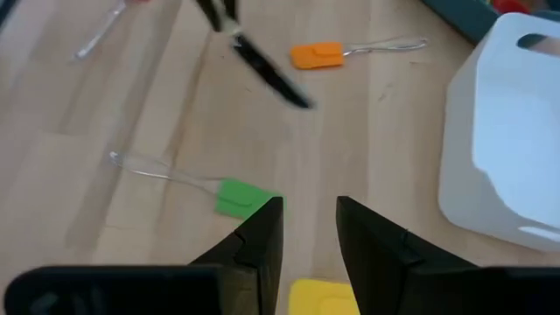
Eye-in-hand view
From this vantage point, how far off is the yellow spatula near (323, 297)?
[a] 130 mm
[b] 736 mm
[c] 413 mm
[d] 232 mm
d
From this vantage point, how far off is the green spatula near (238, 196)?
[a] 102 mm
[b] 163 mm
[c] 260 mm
c
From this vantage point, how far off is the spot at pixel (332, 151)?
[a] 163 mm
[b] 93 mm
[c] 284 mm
c
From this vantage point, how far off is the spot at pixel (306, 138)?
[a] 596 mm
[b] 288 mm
b
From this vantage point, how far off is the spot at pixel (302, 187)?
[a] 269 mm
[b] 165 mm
a
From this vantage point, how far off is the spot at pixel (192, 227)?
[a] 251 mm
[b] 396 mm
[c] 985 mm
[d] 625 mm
a
